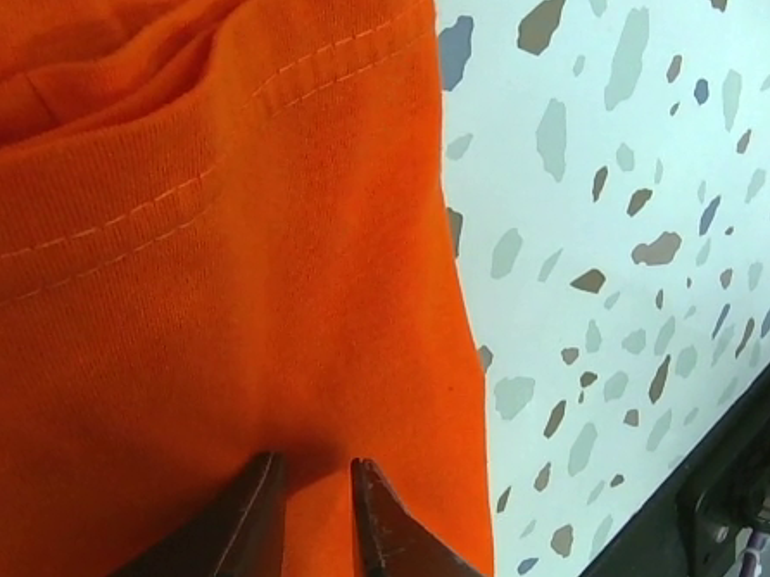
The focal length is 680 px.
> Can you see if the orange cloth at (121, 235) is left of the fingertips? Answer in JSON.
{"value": true}
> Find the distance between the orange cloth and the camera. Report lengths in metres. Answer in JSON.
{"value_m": 0.092}
